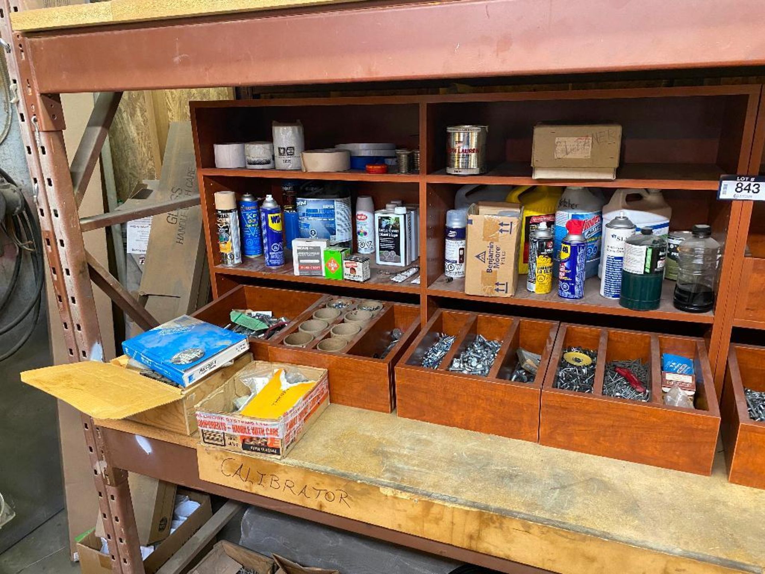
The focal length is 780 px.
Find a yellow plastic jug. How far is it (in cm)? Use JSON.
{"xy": [534, 213], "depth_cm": 220.8}
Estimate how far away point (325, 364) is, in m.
2.06
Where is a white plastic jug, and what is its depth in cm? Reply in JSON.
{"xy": [591, 217], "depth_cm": 211.4}
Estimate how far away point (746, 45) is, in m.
1.34
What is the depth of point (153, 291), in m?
2.87
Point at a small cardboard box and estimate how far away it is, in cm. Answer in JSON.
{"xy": [260, 429], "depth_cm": 185.4}
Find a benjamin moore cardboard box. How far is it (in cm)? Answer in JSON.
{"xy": [493, 248], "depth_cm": 208.5}
